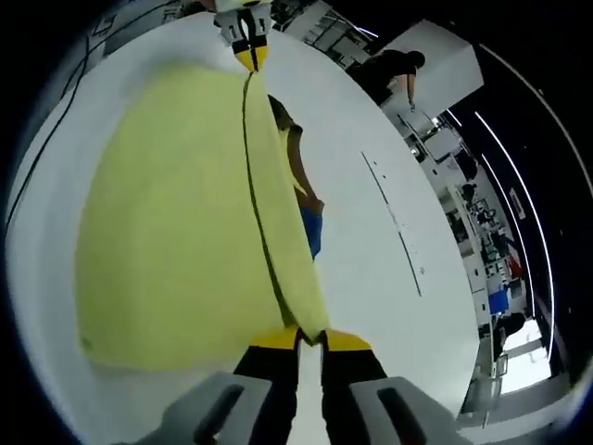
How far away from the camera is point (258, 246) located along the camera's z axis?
133 millimetres

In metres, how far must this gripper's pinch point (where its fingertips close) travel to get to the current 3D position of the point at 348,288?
0.056

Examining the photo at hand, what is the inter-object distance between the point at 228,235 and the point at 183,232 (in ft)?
0.101

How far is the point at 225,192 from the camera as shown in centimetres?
13.5

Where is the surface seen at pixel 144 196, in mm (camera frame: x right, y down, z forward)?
(-109, -27, 95)

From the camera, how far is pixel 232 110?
0.568 feet

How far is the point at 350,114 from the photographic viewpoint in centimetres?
43.1

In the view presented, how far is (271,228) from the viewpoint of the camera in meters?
0.140

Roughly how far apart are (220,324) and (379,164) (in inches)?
15.50

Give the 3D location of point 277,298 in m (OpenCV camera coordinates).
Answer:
(-0.020, 0.042, 0.126)

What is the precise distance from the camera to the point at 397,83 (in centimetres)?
165.3

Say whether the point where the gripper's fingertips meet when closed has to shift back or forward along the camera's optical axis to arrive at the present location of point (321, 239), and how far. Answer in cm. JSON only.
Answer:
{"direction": "forward", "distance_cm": 5.3}

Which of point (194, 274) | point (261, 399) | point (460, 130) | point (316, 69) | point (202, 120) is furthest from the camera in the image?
point (460, 130)

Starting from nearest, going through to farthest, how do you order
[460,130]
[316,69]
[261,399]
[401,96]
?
[261,399], [316,69], [401,96], [460,130]

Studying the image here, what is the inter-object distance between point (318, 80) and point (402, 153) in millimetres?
390

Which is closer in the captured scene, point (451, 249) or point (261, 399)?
point (261, 399)

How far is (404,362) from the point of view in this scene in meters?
0.182

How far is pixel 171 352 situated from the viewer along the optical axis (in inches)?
2.90

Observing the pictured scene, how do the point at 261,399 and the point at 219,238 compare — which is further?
the point at 219,238

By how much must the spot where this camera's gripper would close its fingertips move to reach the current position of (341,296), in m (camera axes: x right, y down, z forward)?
(0.020, -0.002, 0.039)

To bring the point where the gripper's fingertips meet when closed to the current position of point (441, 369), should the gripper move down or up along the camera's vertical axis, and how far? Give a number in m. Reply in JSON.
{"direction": "down", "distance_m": 0.195}

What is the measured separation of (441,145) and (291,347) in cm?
232.5

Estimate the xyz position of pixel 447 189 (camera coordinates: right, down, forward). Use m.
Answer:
(1.516, -0.502, 1.678)

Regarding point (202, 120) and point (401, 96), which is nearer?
point (202, 120)

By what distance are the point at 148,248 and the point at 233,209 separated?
0.219 feet

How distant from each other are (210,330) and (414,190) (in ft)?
1.808

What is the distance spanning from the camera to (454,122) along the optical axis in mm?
3266
